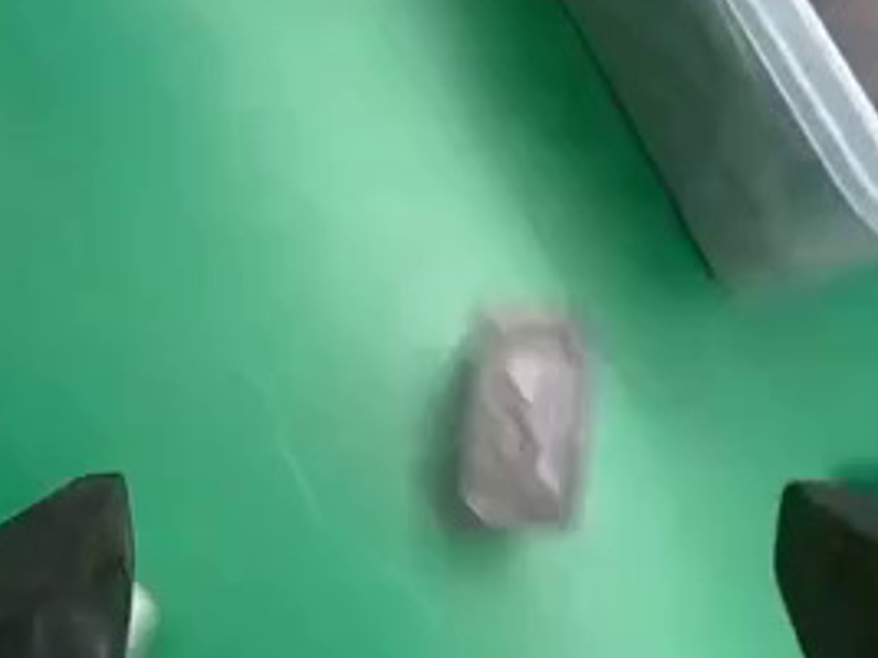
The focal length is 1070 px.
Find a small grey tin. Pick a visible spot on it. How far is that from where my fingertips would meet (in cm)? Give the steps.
Where the fingertips would meet: pixel (463, 521), depth ≈ 10.9 cm
Small grey tin: pixel (521, 419), depth ≈ 27.9 cm
Ahead = object depth - fingertip depth = 27.9 - 10.9 = 17.0 cm
Right of the fingertips ≈ 3.1 cm
Down from the fingertips ≈ 0.2 cm
Distance = sqrt(ahead^2 + right^2 + down^2) = sqrt(17.0^2 + 3.1^2 + 0.2^2) = 17.3 cm
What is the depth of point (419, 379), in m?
0.366
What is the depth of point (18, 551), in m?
0.084
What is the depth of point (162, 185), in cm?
37.9
